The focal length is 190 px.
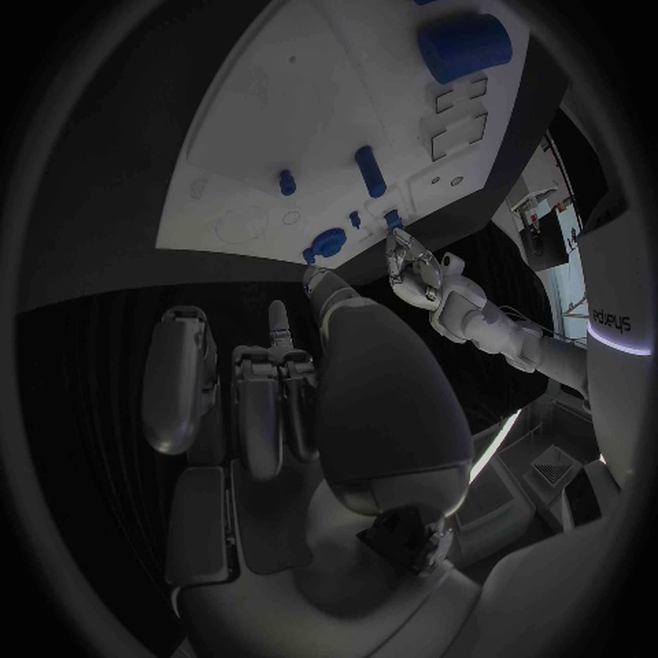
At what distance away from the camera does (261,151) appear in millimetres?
106

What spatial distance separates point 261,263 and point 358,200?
0.183 meters

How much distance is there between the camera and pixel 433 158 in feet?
0.477

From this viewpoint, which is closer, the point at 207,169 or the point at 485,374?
the point at 207,169

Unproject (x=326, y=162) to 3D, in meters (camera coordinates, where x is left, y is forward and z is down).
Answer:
(-0.002, 0.138, -0.118)

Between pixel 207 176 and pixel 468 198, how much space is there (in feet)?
1.512

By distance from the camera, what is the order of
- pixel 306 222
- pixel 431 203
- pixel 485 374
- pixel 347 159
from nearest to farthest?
pixel 347 159 → pixel 306 222 → pixel 431 203 → pixel 485 374

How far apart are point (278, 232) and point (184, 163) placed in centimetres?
15.0

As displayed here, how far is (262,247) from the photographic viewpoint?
0.840ft

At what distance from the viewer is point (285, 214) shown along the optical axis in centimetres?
20.7

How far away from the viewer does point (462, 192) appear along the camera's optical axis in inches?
10.08

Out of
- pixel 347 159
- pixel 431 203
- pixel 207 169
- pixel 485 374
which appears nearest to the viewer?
pixel 207 169

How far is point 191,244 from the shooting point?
17.7cm

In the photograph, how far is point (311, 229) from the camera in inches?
10.35

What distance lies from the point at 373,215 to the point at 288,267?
18.9 centimetres

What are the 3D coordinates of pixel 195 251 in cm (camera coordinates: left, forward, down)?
(16.7, 19.4, -7.9)

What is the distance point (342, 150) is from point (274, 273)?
268 millimetres

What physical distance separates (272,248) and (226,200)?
121 millimetres

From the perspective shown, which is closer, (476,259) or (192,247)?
(192,247)

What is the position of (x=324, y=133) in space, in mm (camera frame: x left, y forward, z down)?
(0, 110, -118)

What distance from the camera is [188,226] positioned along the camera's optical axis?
152mm

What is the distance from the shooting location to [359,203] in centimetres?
23.8

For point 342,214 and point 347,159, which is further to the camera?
point 342,214
